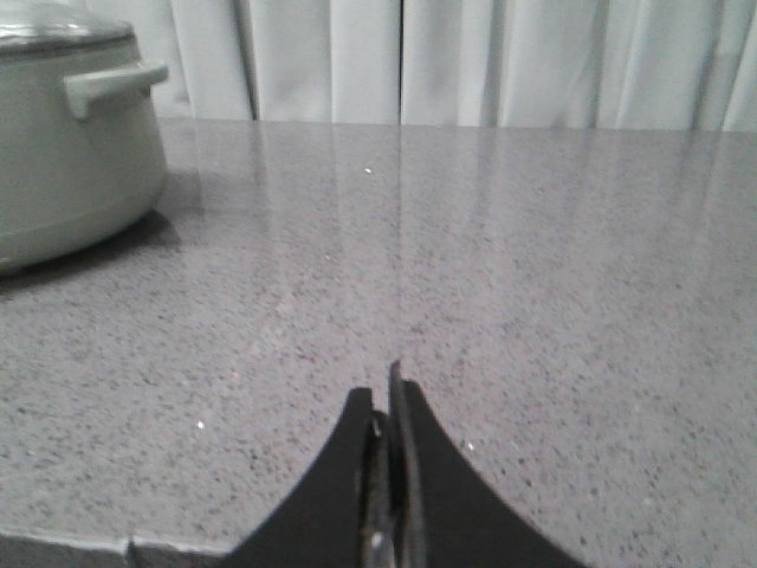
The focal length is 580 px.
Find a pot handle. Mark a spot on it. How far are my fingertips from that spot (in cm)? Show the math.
Where the fingertips would meet: at (389, 430), depth: about 11.7 cm
Pot handle: at (88, 88), depth: about 34.6 cm
Ahead = object depth - fingertip depth = 34.6 - 11.7 = 22.9 cm
Right of the fingertips: about -17.2 cm
Down from the fingertips: about -13.9 cm
Distance = sqrt(ahead^2 + right^2 + down^2) = sqrt(22.9^2 + (-17.2)^2 + (-13.9)^2) = 31.8 cm
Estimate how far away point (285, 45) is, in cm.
73.5
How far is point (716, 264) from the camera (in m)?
0.386
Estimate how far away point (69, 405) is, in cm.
26.5
